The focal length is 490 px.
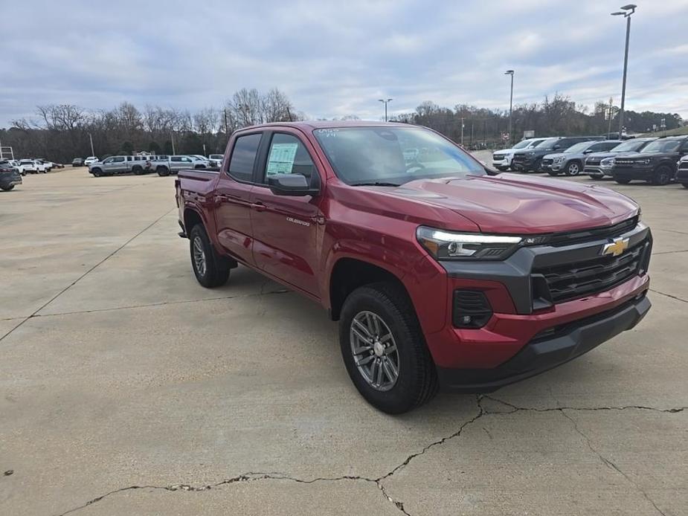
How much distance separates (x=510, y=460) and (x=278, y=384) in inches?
67.3

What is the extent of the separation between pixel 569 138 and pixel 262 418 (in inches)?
1102

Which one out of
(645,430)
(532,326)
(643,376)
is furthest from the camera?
(643,376)

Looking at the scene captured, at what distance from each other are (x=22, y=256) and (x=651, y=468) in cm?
961

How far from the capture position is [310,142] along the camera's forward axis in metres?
3.87

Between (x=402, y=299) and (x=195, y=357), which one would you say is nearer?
(x=402, y=299)

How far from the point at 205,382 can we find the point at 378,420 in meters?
1.41

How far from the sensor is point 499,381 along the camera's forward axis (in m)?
2.62

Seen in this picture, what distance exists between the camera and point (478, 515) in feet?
7.64

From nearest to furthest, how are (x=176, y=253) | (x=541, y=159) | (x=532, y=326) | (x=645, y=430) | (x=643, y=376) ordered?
(x=532, y=326), (x=645, y=430), (x=643, y=376), (x=176, y=253), (x=541, y=159)

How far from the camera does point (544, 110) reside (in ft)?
257

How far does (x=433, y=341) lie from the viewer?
264 cm

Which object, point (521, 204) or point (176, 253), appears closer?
point (521, 204)

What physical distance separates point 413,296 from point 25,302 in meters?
5.34

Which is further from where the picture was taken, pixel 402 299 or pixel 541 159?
pixel 541 159

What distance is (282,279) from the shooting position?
4336 millimetres

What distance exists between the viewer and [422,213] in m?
2.71

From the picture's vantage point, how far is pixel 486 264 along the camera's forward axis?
2.50 metres

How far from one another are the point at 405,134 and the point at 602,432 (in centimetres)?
277

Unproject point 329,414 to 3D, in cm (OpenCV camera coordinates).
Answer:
(-10, 103, 324)

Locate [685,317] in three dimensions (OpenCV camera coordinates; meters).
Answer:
(3.25, 0.57, 4.69)

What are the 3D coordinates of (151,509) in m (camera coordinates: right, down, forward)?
(-0.95, 1.24, 2.43)

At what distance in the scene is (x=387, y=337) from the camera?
3051 millimetres
